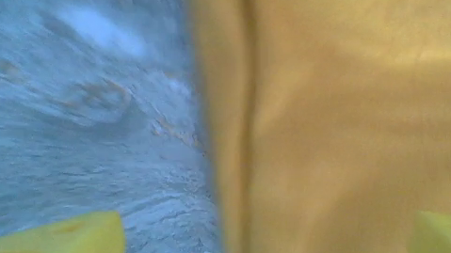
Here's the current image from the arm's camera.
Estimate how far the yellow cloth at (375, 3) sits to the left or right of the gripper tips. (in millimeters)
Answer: right 51
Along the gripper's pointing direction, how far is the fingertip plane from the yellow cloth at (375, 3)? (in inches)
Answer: 4.1
